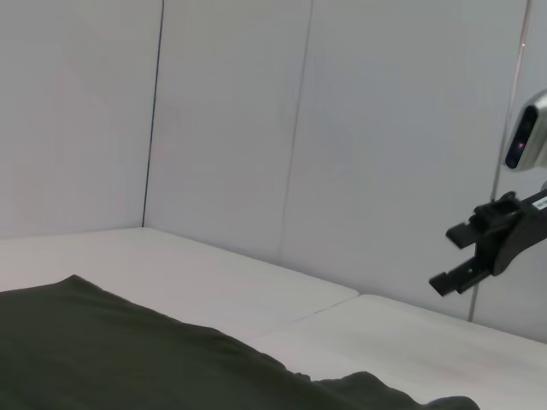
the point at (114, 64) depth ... 1076 millimetres
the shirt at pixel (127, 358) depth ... 544 millimetres
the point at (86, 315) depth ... 640 millimetres
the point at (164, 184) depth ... 1180 millimetres
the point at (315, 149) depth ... 974 millimetres
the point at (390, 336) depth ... 707 millimetres
